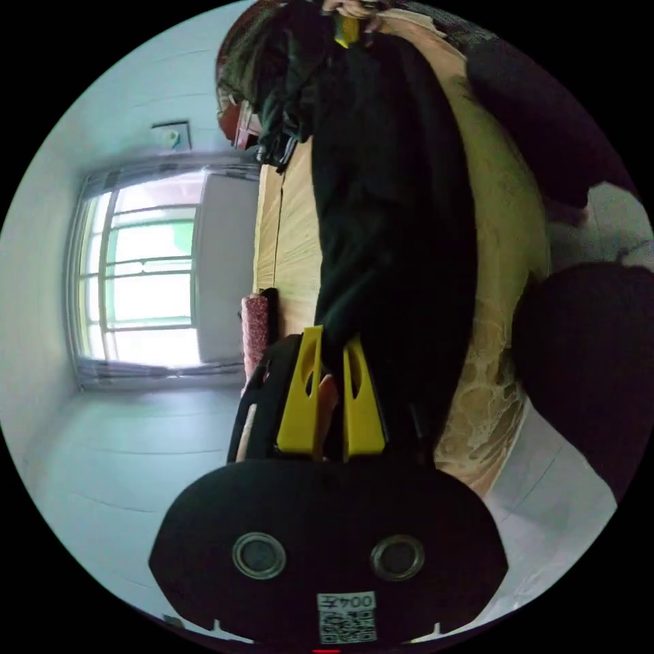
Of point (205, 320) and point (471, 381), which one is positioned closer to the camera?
point (471, 381)

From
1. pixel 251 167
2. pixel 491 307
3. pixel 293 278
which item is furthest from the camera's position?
pixel 251 167

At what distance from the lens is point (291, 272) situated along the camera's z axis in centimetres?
59.7

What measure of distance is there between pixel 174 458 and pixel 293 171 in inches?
77.81

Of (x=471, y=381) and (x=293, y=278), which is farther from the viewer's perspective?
(x=293, y=278)

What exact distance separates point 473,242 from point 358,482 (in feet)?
0.649

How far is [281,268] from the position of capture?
2.291 feet

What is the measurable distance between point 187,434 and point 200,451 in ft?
0.885

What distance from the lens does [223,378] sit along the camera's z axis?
2.217 m

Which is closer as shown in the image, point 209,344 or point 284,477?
point 284,477

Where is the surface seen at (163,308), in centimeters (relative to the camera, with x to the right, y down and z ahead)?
(-206.1, -32.1, 187.2)

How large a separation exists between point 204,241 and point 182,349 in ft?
4.461

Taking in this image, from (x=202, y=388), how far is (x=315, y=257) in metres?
2.451

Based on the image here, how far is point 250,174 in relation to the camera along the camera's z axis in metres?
1.796

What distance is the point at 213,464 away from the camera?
1105 mm

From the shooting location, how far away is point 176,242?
1760 millimetres

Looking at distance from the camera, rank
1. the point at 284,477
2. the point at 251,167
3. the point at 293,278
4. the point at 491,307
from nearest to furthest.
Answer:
1. the point at 284,477
2. the point at 491,307
3. the point at 293,278
4. the point at 251,167

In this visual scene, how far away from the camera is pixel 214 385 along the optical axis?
2199 mm

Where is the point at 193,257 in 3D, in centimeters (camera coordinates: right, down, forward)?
(-161.3, -90.6, 185.5)

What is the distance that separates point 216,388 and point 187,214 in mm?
2253

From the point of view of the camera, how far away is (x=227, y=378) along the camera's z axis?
7.339 feet

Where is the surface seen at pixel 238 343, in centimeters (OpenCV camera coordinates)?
(-113.3, 11.3, 227.8)

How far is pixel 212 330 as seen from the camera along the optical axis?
2115 millimetres
